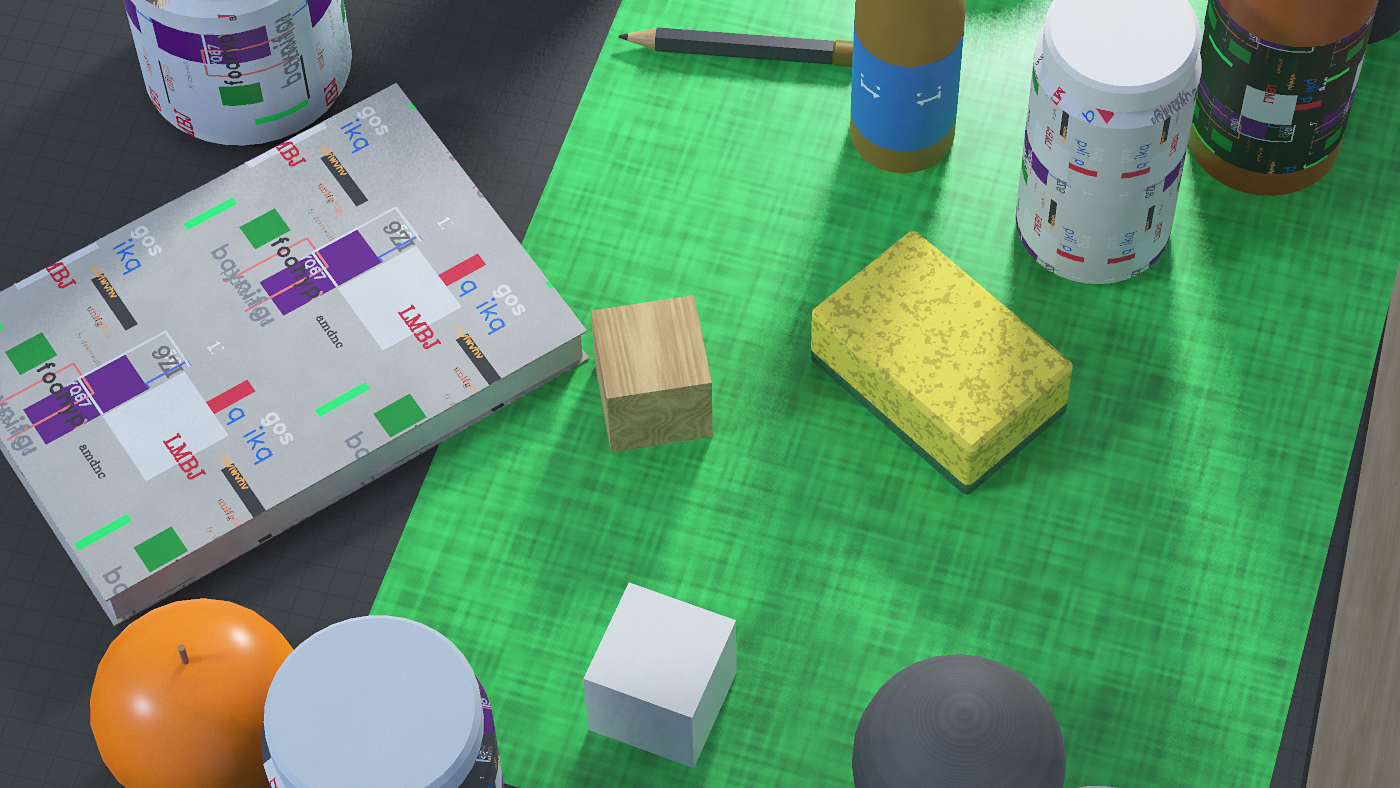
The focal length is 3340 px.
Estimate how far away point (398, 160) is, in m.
1.316
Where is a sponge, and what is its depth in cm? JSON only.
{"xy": [940, 361], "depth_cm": 124.8}
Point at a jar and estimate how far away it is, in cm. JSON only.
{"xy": [1107, 135], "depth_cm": 121.5}
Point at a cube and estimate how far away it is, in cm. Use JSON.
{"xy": [661, 674], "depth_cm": 117.4}
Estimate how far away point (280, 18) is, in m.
1.281
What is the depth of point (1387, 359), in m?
2.224
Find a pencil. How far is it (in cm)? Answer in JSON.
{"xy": [745, 45], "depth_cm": 135.7}
